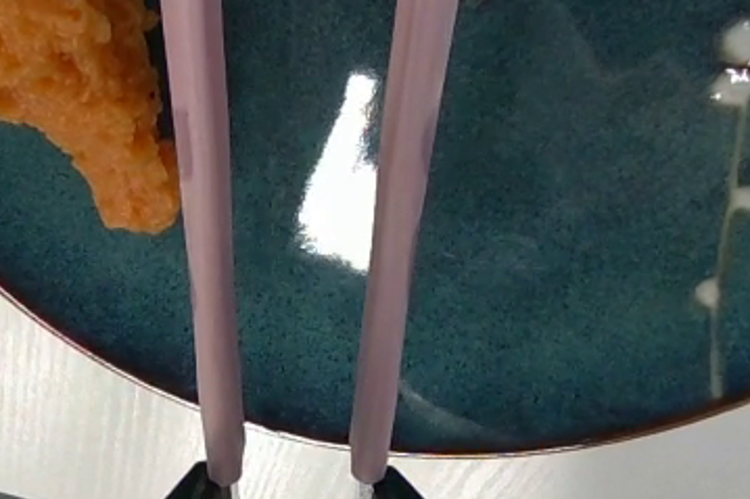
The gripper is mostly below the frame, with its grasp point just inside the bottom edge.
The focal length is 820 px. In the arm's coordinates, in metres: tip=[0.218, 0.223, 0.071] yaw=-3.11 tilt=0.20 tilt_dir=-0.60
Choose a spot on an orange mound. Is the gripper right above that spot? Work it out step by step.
Orange mound: pixel (26, 17)
Where the gripper would land: (329, 315)
Error right in the image ≈ -0.038 m
Error up in the image ≈ 0.076 m
Image right, in the arm's axes = (cos(yaw), sin(yaw)) = (cos(-3.11), sin(-3.11)) = (-1.000, -0.032)
Image up, in the arm's axes = (-sin(yaw), cos(yaw)) = (0.032, -1.000)
Move = error right × image right + error up × image up = -0.038 × (-1.000, -0.032) + 0.076 × (0.032, -1.000) = (0.040, -0.075) m
Target = tip + move = (0.218, 0.223) + (0.040, -0.075) = (0.258, 0.148) m
Length of the move = √(0.040² + (-0.075)²) = 0.085 m
Lined up (within 0.02 m)? 0.085 ≥ 0.02, so no
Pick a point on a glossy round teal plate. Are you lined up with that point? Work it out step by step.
Glossy round teal plate: pixel (698, 193)
Where the gripper would land: (329, 315)
Error right in the image ≈ 0.069 m
Error up in the image ≈ 0.035 m
Image right, in the arm's axes = (cos(yaw), sin(yaw)) = (cos(-3.11), sin(-3.11)) = (-1.000, -0.032)
Image up, in the arm's axes = (-sin(yaw), cos(yaw)) = (0.032, -1.000)
Move = error right × image right + error up × image up = 0.069 × (-1.000, -0.032) + 0.035 × (0.032, -1.000) = (-0.068, -0.037) m
Target = tip + move = (0.218, 0.223) + (-0.068, -0.037) = (0.150, 0.186) m
Length of the move = √((-0.068)² + (-0.037)²) = 0.077 m
Lined up (within 0.02 m)? 0.077 ≥ 0.02, so no
